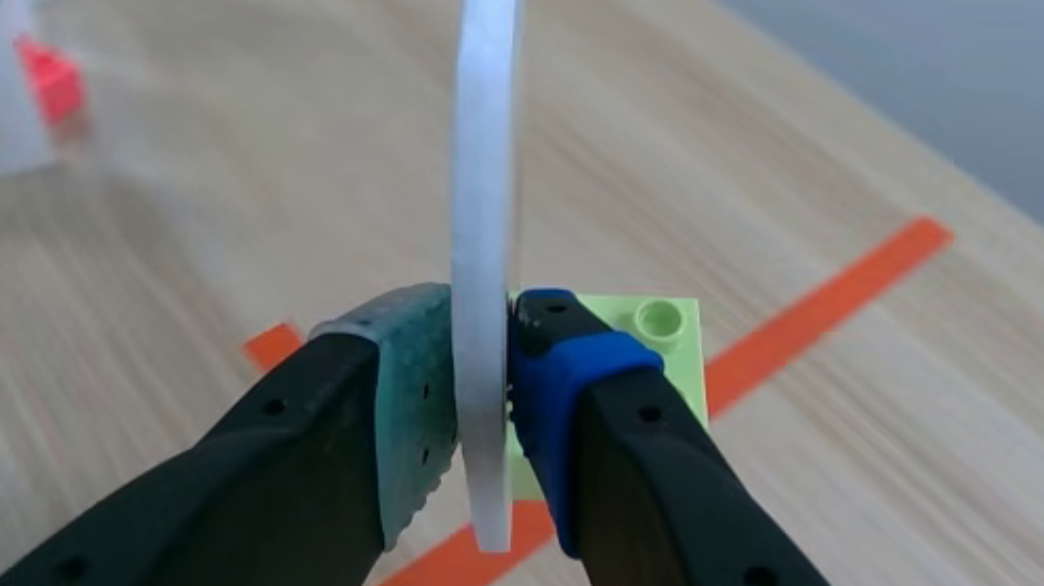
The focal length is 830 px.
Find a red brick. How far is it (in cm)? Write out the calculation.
Position in the image: (49, 87)
Edges: (42, 45), (69, 116)
Span in pixels = sqrt((69 - 42)^2 + (116 - 45)^2) = 76 px
Real span: about 2.9 cm
Distance from the camera = focal length * real span / span in pixels = 830 * 2.9 / 76 = 31.7 cm
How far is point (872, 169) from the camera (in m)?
0.454
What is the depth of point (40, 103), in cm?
32.8
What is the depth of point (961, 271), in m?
0.408
